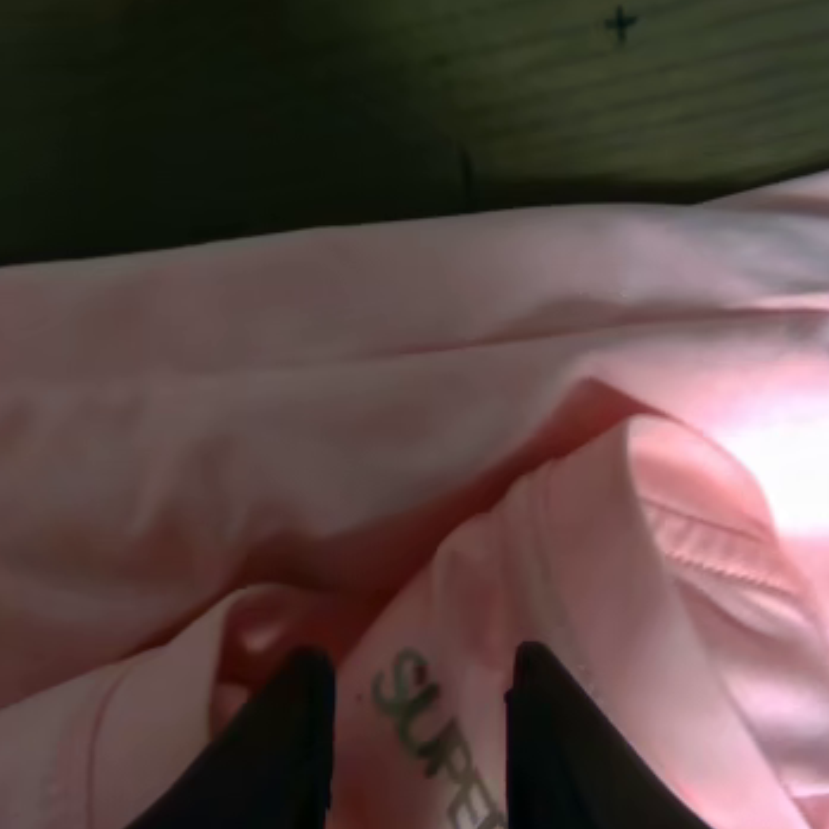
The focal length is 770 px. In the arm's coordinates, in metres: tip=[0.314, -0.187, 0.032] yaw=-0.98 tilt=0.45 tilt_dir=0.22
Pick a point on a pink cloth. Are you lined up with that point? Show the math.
Pink cloth: pixel (728, 445)
Going straight down, the gripper lands at: (389, 661)
Offset right in the image ≈ 0.058 m
Offset up in the image ≈ 0.027 m
Image right, in the arm's axes = (cos(yaw), sin(yaw)) = (cos(-0.98), sin(-0.98)) = (0.557, -0.830)
Image up, in the arm's axes = (-sin(yaw), cos(yaw)) = (0.830, 0.557)
Move = offset right · image right + offset up · image up = 0.058 · (0.557, -0.830) + 0.027 · (0.830, 0.557) = (0.055, -0.033) m
Goal = tip + move = (0.314, -0.187) + (0.055, -0.033) = (0.369, -0.220) m
Length of the move = √(0.055² + (-0.033)²) = 0.064 m
Lined up (within 0.02 m)? 0.064 ≥ 0.02, so no
